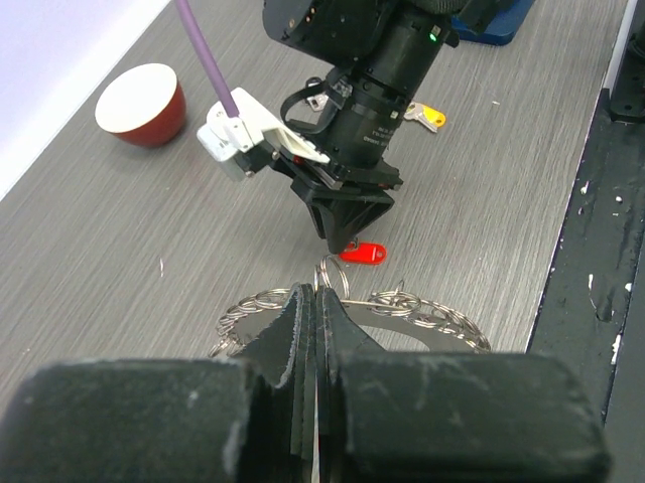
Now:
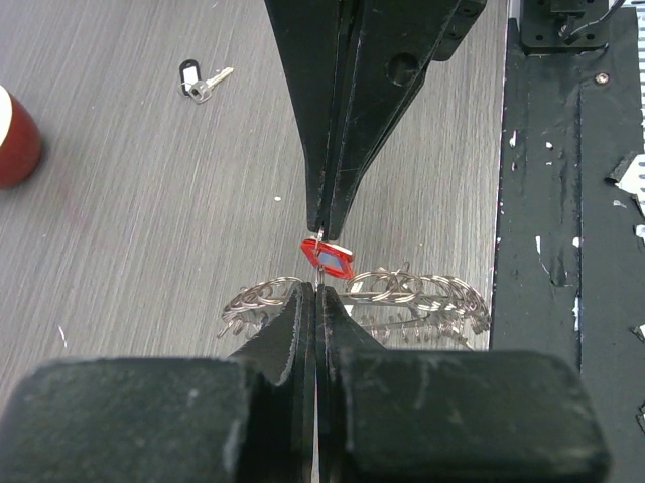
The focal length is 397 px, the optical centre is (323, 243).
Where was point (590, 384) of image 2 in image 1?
[617, 415]
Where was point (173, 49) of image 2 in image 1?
[304, 67]
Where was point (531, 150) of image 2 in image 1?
[600, 200]
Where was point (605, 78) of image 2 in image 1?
out of view
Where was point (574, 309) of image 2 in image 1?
[614, 344]
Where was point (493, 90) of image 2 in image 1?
[574, 144]
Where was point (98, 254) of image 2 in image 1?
[205, 210]
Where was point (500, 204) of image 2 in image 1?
[560, 240]
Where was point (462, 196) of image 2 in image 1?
[526, 226]
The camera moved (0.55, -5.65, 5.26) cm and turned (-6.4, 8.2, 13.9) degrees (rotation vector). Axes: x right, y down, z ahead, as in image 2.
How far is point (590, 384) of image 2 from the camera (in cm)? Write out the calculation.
In image 1: (617, 415)
Lens distortion: small
Corrected for the turn = (617, 415) rotated by (6.4, -8.2, -13.9) degrees = (553, 293)
Disparity in y = 293 - 384 = -91 px
Pixels from centre = 293 - 243 = 50 px
Depth = (focal length · move down - pixels from centre · move ahead) / disparity = (397 · (-5.65) - 50 · 5.26) / (-91) = (-2243.05 - 263) / (-91) = -2506.05 / (-91) = 27.5 cm
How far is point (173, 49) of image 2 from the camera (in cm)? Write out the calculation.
In image 1: (304, 67)
Lens distortion: small
Corrected for the turn = (304, 67) rotated by (6.4, -8.2, -13.9) degrees = (193, 24)
Disparity in y = 24 - 49 = -25 px
Pixels from centre = 24 - 243 = -219 px
Depth = (focal length · move down - pixels from centre · move ahead) / disparity = (397 · (-5.65) - (-219) · 5.26) / (-25) = (-2243.05 - (-1151.94)) / (-25) = -1091.11 / (-25) = 43.6 cm
